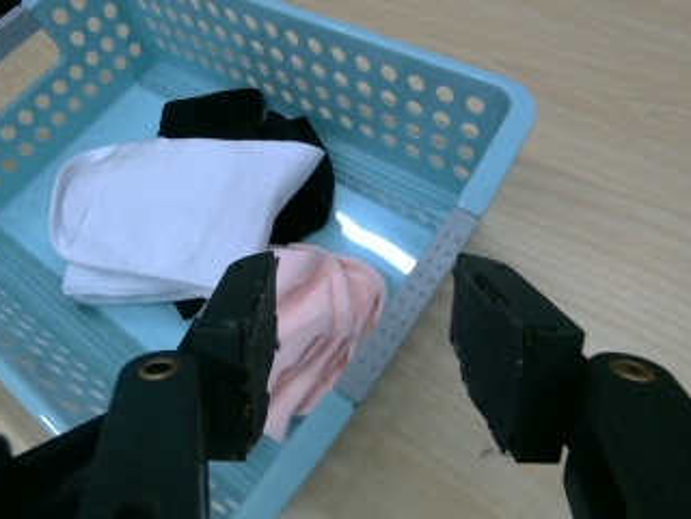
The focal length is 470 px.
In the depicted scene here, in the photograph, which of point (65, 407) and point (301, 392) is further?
point (301, 392)

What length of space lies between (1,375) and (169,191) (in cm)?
11.9

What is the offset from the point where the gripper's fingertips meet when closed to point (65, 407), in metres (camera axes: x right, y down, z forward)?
(-0.104, 0.047, 0.051)

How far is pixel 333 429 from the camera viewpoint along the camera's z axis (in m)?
0.144

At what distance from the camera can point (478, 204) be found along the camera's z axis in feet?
0.568

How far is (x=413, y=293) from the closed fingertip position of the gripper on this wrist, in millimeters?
51

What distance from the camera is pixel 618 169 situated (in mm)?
268

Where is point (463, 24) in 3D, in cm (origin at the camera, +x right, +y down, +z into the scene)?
(8.3, -16.7, 33.6)

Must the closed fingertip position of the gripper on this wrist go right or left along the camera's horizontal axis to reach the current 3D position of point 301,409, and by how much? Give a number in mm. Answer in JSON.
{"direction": "left", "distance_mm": 24}

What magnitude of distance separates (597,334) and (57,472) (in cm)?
23.2

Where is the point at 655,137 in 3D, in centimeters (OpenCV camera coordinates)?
(17.7, -7.0, 27.6)

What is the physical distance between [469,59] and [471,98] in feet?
0.427

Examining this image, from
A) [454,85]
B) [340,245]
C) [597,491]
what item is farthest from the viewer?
[340,245]

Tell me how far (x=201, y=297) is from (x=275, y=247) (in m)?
0.047

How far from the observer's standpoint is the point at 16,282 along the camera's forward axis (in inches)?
10.94

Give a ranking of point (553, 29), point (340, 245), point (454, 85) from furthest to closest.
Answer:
1. point (553, 29)
2. point (340, 245)
3. point (454, 85)

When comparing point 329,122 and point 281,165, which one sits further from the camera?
point 329,122

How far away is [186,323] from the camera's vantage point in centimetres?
25.4

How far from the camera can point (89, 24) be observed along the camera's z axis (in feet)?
0.988

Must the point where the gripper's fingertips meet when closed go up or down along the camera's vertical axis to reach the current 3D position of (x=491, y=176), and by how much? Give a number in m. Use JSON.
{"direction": "up", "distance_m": 0.037}

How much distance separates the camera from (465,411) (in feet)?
0.722

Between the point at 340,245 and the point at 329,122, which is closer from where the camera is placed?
the point at 340,245

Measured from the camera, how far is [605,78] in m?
0.299

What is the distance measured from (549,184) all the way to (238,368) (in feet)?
0.801

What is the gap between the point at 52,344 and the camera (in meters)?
0.234

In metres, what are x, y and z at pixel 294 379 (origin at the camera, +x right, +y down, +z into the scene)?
(-0.023, 0.055, 0.215)

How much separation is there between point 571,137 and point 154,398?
28.6 cm
